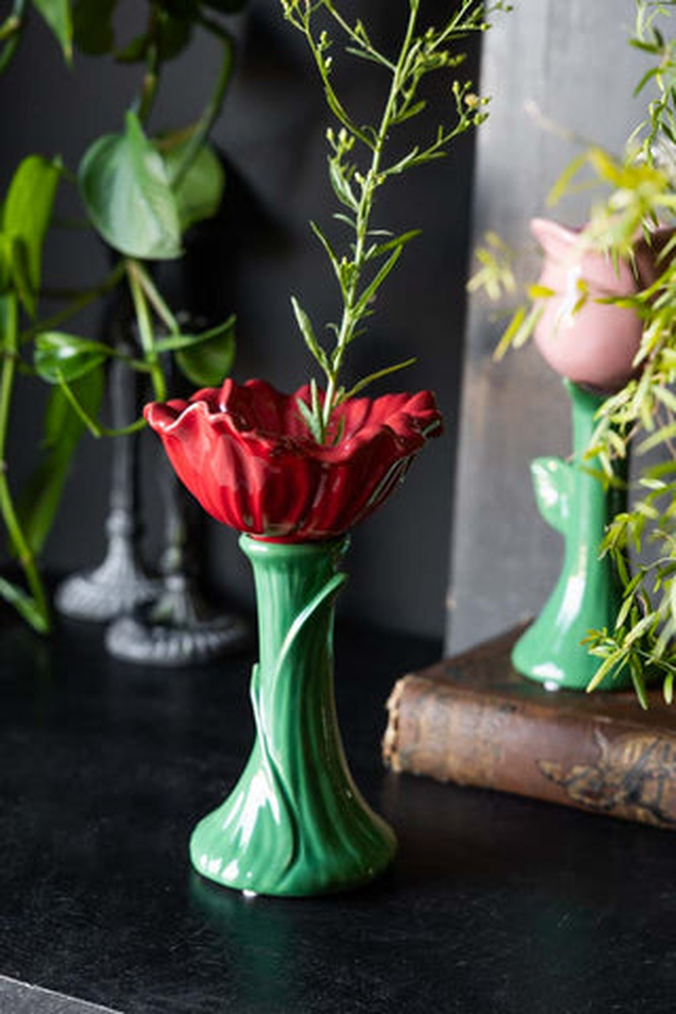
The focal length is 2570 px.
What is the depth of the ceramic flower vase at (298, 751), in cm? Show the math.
Edges: (304, 385), (269, 895)
Real size: about 19.3 cm
Apparent size = sqrt((304 - 269)^2 + (895 - 385)^2) = 511 px
Distance from the camera = focal length * real size / apparent size = 2570 * 19.3 / 511 = 97.1 cm
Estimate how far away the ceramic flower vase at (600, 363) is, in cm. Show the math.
Edges: (580, 231), (544, 684)
Real size: about 19.3 cm
Apparent size = sqrt((580 - 544)^2 + (684 - 231)^2) = 454 px
Distance from the camera = focal length * real size / apparent size = 2570 * 19.3 / 454 = 109.3 cm
